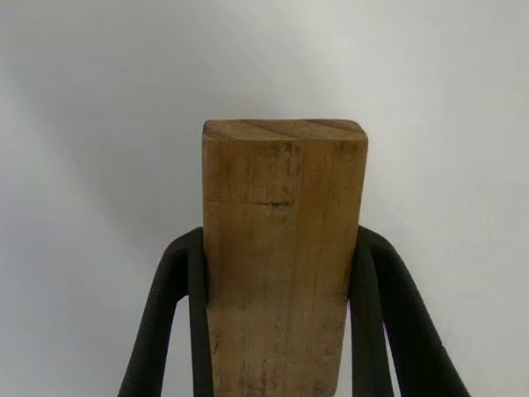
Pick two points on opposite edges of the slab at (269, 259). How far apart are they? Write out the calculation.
True size: about 3.3 cm
Opposite edges: (206, 259), (351, 259)
Apparent size = 351 - 206 = 145 px
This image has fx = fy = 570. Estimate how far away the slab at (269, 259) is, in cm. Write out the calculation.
Distance from the camera = focal length * true size / apparent size = 570 * 3.3 / 145 = 13.0 cm
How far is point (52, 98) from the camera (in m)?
0.20
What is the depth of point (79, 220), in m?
0.22
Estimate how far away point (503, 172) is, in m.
0.22
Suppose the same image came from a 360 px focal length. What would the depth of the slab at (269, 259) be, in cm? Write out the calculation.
Distance from the camera = focal length * true size / apparent size = 360 * 3.3 / 145 = 8.2 cm
